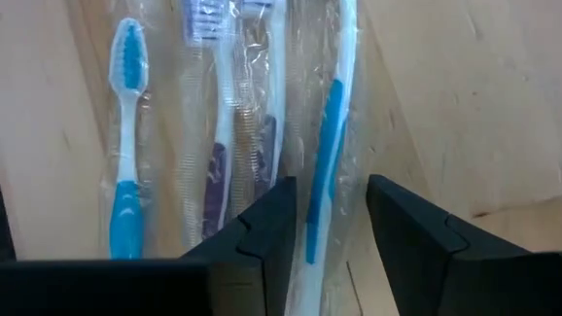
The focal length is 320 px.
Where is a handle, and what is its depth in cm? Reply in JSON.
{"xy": [126, 220], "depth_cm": 12.6}
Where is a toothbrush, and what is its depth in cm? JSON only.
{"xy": [128, 73], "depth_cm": 12.1}
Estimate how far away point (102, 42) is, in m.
0.13
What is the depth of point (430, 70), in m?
0.10
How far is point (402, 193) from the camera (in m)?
0.09
